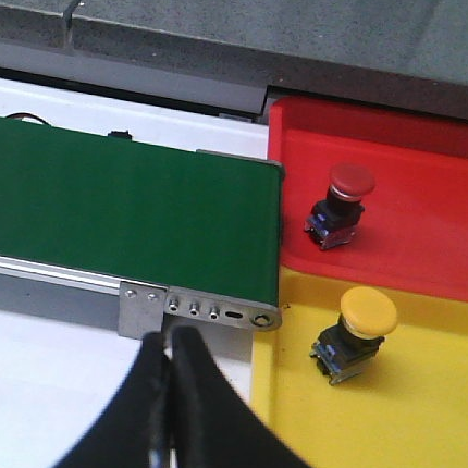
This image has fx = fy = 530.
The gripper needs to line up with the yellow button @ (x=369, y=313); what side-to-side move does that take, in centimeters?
Close to 13.0 cm to the right.
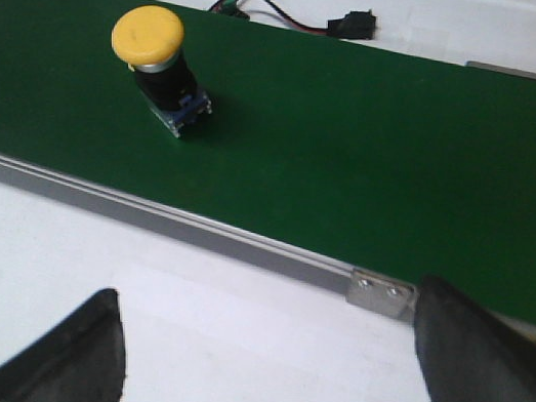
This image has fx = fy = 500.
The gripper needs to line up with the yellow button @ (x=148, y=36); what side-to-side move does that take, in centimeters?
Close to 6.0 cm to the left.
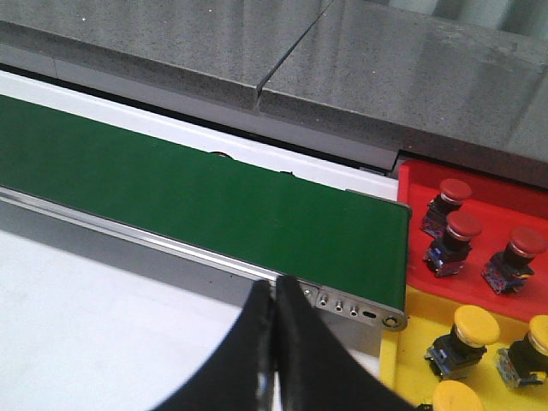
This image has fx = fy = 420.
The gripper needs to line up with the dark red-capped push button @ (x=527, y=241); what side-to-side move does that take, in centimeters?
Close to 26.7 cm to the right.
